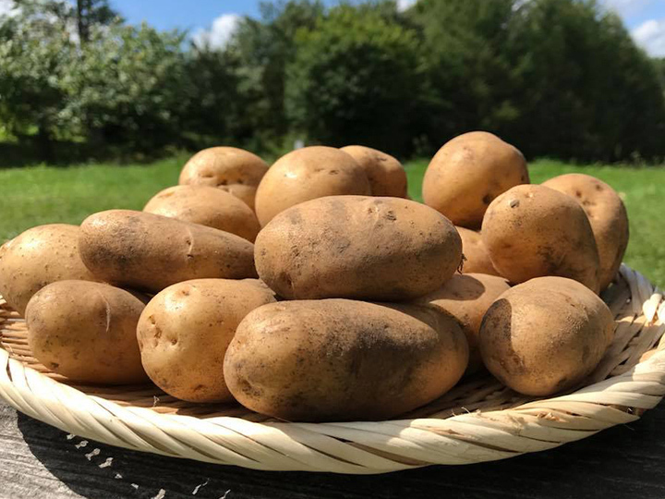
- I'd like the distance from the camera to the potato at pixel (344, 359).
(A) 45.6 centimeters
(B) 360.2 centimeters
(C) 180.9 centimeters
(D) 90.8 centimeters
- A
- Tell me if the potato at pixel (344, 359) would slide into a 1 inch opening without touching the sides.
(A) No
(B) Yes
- A
